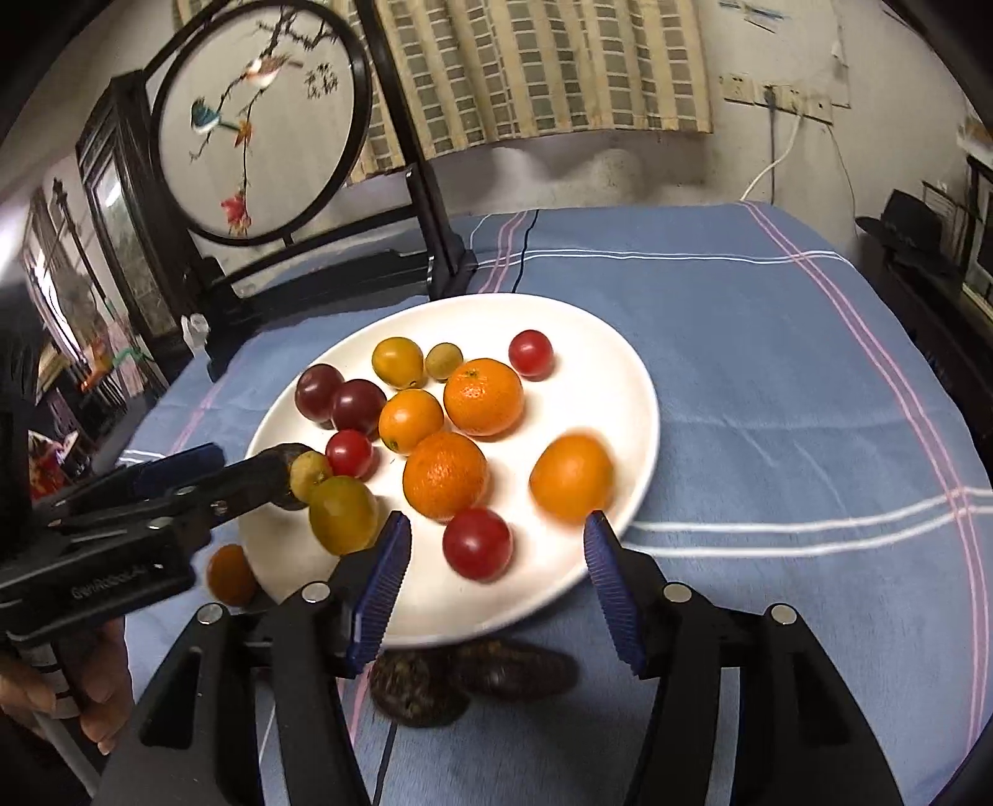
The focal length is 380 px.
closer to camera (the red cherry tomato seen at x=477, y=544 vs the white plate): the red cherry tomato
point-to-point distance the red cherry tomato seen at x=477, y=544–the white plate seen at x=597, y=387: 121 millimetres
required jaw opening for the small orange fruit seen at x=484, y=393: 45 millimetres
the small orange fruit seen at x=484, y=393 camera distance: 207 millimetres
